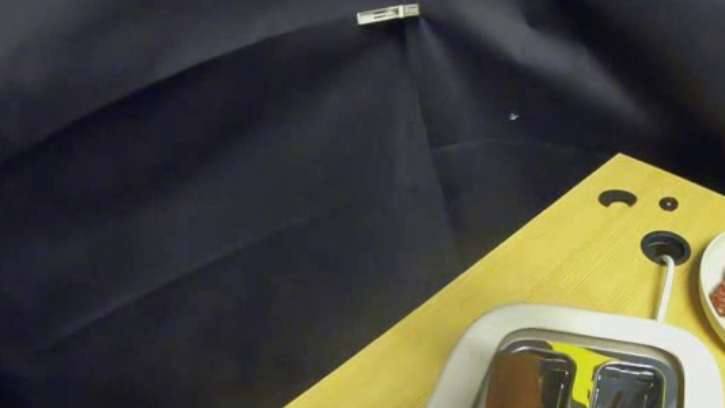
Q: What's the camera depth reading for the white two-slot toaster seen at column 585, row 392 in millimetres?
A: 141 mm.
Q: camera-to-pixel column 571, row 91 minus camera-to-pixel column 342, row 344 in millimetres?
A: -205 mm.
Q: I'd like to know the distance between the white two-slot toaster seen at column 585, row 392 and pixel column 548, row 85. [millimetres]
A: 577 mm.
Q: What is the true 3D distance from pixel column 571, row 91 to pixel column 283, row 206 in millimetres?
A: 463 mm.
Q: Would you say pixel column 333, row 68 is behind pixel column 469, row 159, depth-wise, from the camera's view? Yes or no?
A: No.
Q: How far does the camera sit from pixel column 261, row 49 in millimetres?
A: 565 mm.
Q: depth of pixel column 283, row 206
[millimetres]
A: 673 mm.
